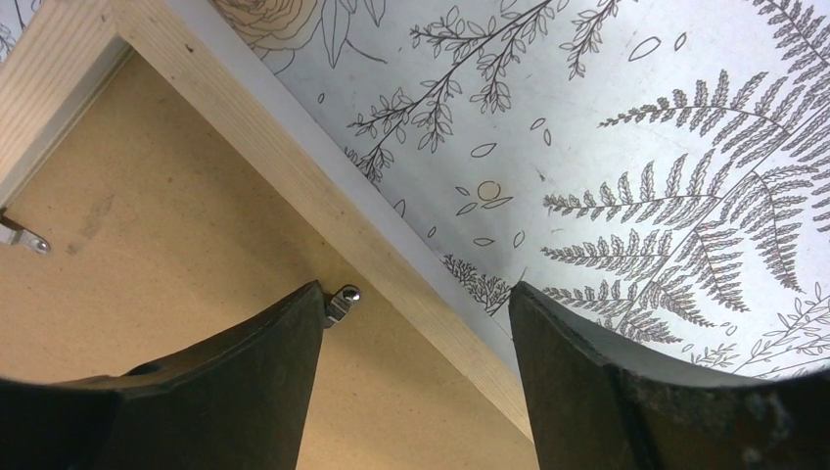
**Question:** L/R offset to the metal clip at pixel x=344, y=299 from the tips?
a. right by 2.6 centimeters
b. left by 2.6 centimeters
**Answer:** b

